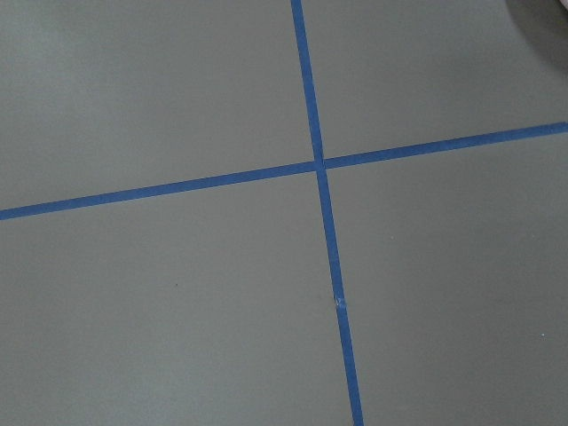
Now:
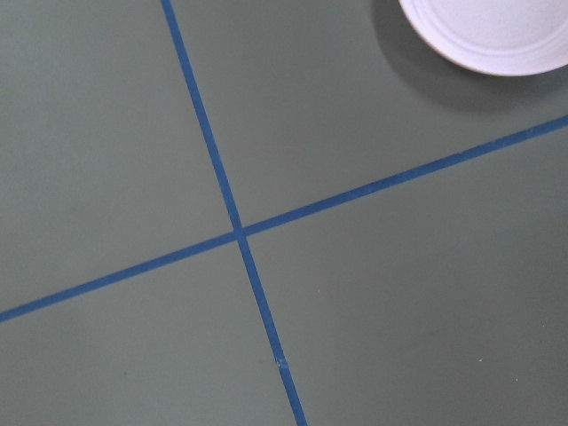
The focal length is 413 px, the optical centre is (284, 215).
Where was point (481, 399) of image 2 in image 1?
[534, 373]
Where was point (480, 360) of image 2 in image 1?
[542, 335]
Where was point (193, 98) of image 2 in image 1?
[296, 14]
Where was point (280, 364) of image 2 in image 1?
[338, 303]
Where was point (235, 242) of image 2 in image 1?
[314, 173]
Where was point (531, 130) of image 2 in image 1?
out of view
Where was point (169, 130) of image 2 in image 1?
[265, 44]
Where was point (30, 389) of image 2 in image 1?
[78, 284]
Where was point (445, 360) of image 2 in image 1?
[506, 329]
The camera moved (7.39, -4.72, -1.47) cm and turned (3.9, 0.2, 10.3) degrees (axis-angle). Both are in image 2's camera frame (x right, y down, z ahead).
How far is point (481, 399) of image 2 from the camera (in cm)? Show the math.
Same point in image 1: (534, 373)
Lens distortion: small
With the camera's turn undone = (534, 373) rotated by (-3.9, -0.2, -10.3) degrees = (566, 357)
Disparity in x = 566 - 481 = 85 px
Pixels from centre = 566 - 284 = 282 px
Depth = (focal length × move right - pixels from centre × move ahead) / disparity = (413 × 7.39 - 282 × (-1.47)) / 85 = (3052.07 - (-414.54)) / 85 = 3466.61 / 85 = 40.8 cm
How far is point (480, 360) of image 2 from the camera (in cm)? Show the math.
Same point in image 1: (542, 335)
Lens distortion: small
With the camera's turn undone = (542, 335) rotated by (-3.9, -0.2, -10.3) degrees = (565, 316)
Disparity in x = 565 - 480 = 85 px
Pixels from centre = 565 - 284 = 281 px
Depth = (focal length × move right - pixels from centre × move ahead) / disparity = (413 × 7.39 - 281 × (-1.47)) / 85 = (3052.07 - (-413.07)) / 85 = 3465.14 / 85 = 40.8 cm
